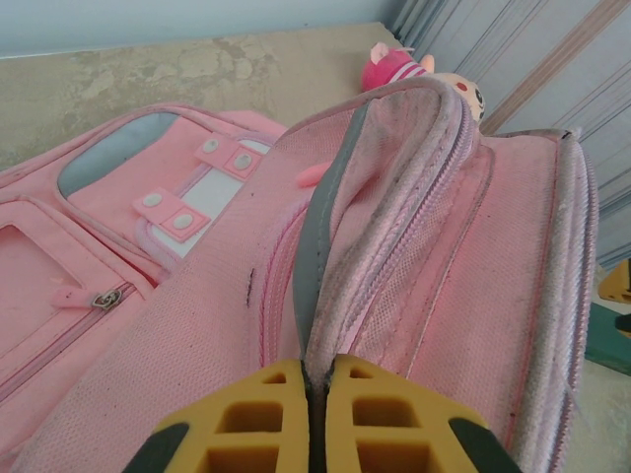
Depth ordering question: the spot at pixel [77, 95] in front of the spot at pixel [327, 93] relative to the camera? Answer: Yes
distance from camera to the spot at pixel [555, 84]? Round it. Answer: 60 centimeters or so.
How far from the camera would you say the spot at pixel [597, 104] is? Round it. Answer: Estimated at 57 centimeters.
